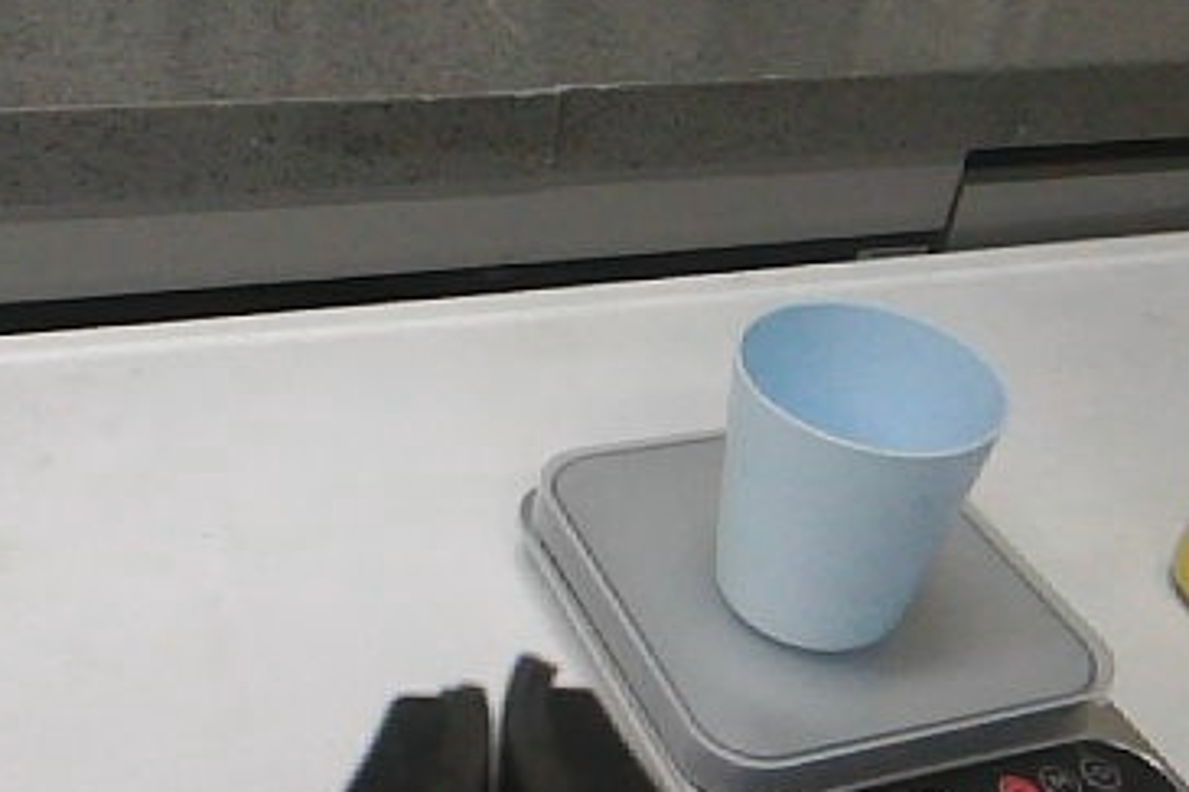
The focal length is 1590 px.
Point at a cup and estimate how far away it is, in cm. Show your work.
Position in the image: (825, 500)
Edge pixels: (751, 624), (904, 318)
Span in pixels = √((904 − 751)² + (624 − 318)²) = 342 px
Real span ≈ 10.0 cm
Depth = focal length × real span ÷ span in pixels = 1590 × 10.0 ÷ 342 = 46.5 cm
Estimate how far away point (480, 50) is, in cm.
65.9
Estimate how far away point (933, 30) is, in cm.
73.4
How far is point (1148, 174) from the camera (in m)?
0.79
